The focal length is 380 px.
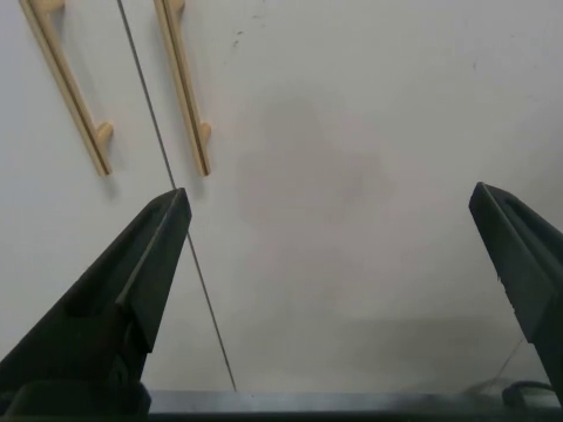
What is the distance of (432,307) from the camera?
1.420ft

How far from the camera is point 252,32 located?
9.44 inches

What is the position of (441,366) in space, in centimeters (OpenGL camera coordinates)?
(23.3, -22.6, -53.0)

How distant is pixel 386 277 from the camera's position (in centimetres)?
39.9

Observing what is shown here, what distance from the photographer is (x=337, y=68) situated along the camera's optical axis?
0.829 feet

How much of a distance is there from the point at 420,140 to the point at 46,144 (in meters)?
0.29

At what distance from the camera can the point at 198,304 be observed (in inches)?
17.58

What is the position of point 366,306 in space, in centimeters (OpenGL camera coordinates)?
(10.0, -11.2, -43.6)

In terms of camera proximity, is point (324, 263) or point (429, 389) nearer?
point (324, 263)

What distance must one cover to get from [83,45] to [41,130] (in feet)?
0.28

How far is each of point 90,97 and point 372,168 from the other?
0.712 ft

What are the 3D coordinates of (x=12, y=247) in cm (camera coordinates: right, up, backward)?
(-26.8, -3.7, -39.0)

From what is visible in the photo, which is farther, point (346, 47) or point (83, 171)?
point (83, 171)

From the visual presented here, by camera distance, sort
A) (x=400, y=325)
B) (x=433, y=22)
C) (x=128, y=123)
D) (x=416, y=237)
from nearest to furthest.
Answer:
(x=433, y=22)
(x=128, y=123)
(x=416, y=237)
(x=400, y=325)

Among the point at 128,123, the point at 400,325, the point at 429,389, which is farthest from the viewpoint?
the point at 429,389

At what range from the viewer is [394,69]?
251mm

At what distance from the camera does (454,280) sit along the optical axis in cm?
39.8

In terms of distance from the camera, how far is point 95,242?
38.0 cm

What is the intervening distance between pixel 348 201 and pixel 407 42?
13.7cm

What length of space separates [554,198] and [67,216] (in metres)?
0.44

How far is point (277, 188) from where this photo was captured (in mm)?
325

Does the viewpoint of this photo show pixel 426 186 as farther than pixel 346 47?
Yes

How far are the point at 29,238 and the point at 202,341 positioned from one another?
0.780 feet
